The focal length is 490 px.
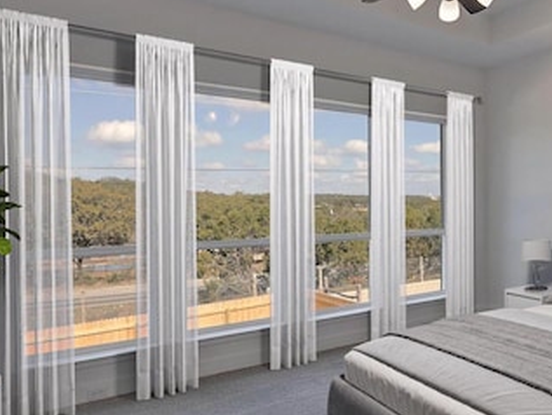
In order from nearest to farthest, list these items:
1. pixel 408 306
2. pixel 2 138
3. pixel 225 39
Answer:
pixel 2 138 → pixel 225 39 → pixel 408 306

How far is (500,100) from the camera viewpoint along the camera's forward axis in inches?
193

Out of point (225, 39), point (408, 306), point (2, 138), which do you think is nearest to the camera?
point (2, 138)

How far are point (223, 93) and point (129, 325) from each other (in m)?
1.86

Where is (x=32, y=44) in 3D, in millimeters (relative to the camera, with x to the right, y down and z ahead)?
(-1431, -998, 3369)

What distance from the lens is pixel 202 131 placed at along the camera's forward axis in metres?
4.10

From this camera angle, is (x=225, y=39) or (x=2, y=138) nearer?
(x=2, y=138)

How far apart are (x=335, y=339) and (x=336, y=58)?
8.38 ft

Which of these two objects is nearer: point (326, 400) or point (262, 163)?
point (326, 400)

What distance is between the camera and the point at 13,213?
336 centimetres

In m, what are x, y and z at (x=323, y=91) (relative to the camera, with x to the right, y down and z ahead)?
(0.44, -1.03, 4.32)

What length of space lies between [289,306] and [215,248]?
0.76 meters

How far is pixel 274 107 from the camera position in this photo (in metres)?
4.05

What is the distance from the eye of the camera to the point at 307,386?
3666 mm

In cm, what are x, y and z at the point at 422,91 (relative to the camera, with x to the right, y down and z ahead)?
(148, -117, 469)

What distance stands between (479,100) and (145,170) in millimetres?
3503

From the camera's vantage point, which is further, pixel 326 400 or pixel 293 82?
pixel 293 82

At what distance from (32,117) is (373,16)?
2.51m

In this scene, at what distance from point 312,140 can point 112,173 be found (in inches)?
60.6

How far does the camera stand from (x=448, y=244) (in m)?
4.83

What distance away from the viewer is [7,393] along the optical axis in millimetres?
3290

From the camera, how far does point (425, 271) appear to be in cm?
497

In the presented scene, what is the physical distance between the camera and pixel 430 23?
159 inches
